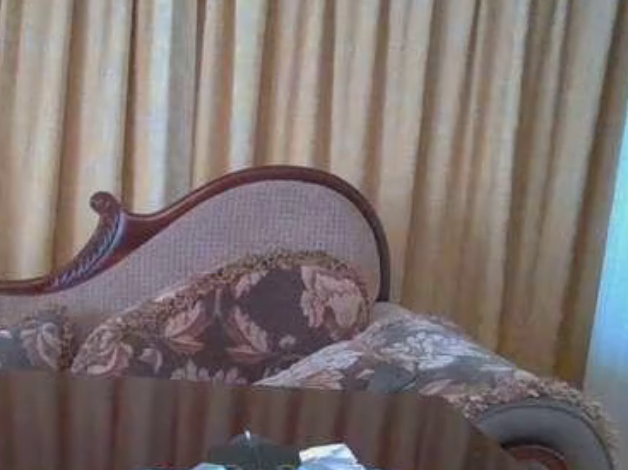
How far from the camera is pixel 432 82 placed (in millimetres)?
2517

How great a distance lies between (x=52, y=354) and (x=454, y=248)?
1.57 m

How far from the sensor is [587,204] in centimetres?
266.5

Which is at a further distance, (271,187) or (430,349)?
(271,187)

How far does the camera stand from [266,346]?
1.58 meters

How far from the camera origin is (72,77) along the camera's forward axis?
2.27 m

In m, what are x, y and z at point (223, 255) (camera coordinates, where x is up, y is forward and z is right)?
(-0.055, 1.778, -0.243)

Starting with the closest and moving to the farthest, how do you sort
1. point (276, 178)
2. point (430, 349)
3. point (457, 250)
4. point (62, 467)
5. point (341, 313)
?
point (62, 467)
point (430, 349)
point (341, 313)
point (276, 178)
point (457, 250)

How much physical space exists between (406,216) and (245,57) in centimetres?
79.8

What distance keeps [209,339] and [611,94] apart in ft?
6.05

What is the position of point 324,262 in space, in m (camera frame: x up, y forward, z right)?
(-0.069, 1.668, 0.022)

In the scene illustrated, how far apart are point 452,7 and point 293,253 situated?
1298mm

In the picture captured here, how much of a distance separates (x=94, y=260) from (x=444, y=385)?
41.39 inches

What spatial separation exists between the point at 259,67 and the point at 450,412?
1.90 m

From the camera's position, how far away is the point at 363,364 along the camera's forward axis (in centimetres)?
131.6

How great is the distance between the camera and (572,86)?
8.637ft

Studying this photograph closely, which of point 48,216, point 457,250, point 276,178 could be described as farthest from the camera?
point 457,250

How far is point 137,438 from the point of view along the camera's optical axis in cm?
51.9

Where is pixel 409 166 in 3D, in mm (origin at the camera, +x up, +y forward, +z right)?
(238, 2489, 331)

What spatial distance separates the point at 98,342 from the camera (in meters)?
1.54

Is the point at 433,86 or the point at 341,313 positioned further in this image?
the point at 433,86

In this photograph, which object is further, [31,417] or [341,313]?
[341,313]

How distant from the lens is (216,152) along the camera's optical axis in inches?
94.21
